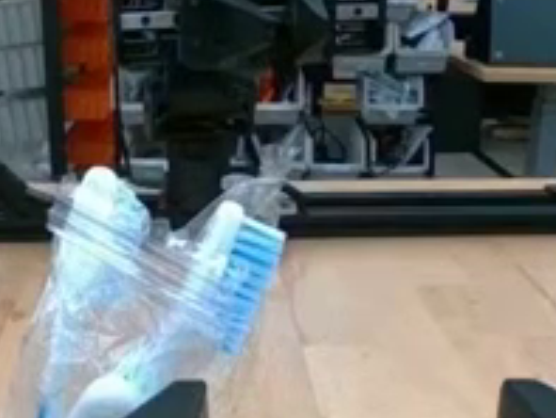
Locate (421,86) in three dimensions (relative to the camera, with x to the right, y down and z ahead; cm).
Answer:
(38.1, -32.3, 244.2)

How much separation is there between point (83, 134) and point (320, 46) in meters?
2.372

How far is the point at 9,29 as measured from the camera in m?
2.824

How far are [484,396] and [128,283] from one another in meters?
0.354

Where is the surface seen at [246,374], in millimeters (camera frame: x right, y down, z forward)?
(-18, 96, 523)

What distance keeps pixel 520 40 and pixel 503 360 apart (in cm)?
198.0

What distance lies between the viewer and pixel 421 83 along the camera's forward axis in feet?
8.014

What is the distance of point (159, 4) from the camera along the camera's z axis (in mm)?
601

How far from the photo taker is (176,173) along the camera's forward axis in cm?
74.3

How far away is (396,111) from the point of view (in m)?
2.418

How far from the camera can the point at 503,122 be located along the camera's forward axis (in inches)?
197.26

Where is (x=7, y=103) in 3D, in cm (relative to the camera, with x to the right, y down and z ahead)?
(-86.5, -33.5, 290.3)

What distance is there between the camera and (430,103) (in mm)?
2559

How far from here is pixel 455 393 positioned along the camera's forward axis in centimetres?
50.2

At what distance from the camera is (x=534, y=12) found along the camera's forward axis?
2375 mm
